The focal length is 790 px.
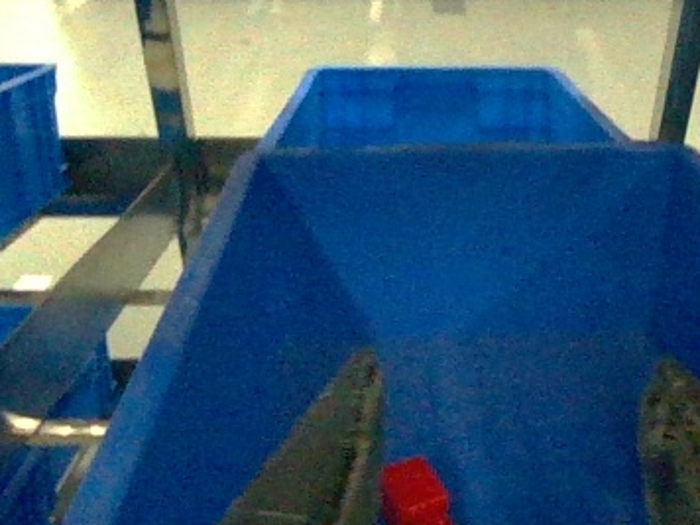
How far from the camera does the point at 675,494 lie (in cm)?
8.6

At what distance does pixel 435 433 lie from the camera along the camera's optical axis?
0.571m

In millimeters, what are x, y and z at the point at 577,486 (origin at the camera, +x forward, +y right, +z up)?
(520, 150, -148)

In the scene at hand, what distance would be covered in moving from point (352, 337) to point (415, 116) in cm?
44.9

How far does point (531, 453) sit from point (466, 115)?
0.583 m

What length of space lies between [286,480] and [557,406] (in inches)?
21.56

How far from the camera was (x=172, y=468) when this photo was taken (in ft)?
1.126

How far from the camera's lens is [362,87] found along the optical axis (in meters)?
1.016

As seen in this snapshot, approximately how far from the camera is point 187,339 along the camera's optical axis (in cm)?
37.9

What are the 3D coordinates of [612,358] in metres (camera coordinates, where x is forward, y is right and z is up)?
(0.636, 0.215, -0.079)

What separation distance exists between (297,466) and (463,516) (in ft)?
1.481

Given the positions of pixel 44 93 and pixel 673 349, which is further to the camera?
pixel 44 93

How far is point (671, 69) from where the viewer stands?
94.9cm

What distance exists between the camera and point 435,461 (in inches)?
21.48

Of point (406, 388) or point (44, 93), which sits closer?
point (406, 388)

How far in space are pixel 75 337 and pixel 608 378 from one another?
1.528ft

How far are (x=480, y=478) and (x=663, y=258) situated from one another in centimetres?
24.3

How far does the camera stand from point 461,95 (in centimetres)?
102.2

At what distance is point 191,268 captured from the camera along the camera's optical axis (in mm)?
441

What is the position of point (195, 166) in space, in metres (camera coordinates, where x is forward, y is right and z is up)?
(1.077, -0.204, 0.131)
